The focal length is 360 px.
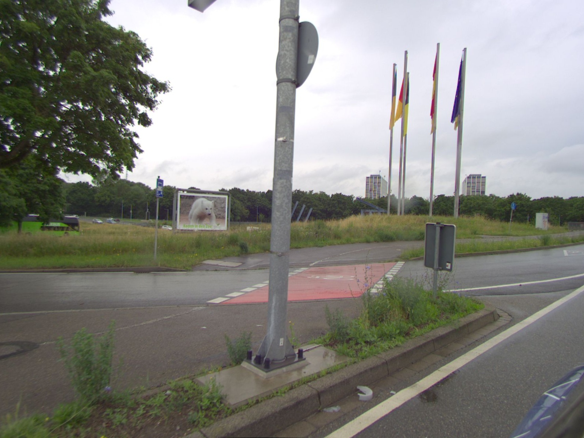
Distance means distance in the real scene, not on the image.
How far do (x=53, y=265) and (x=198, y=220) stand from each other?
4065 cm

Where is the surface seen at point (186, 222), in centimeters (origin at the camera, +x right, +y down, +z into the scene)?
(-1495, 45, 5043)

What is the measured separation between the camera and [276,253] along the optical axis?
53.1 feet

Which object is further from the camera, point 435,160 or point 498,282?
point 435,160

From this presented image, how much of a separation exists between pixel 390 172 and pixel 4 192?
2002 inches

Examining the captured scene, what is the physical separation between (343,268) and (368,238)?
28.9 ft

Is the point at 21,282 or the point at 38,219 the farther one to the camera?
the point at 38,219

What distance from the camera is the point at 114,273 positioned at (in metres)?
11.0

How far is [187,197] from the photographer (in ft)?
165

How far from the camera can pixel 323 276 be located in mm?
10392

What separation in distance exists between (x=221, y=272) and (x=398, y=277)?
17.6 ft

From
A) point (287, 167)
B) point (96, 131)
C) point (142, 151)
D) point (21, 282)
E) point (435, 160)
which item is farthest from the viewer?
point (435, 160)

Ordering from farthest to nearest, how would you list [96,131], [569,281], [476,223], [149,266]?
[476,223], [96,131], [149,266], [569,281]

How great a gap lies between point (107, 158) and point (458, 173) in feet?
138

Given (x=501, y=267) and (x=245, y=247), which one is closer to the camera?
(x=501, y=267)

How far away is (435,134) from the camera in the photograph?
41417mm

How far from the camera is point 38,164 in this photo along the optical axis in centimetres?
1897

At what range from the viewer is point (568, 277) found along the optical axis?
10304 millimetres

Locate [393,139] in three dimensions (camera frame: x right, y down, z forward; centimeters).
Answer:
(1274, -958, 4675)

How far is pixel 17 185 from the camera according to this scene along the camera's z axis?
48.0m

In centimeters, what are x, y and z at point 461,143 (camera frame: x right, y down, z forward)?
(1909, -825, 4240)

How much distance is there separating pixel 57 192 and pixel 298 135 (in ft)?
203

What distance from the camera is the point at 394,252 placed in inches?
682
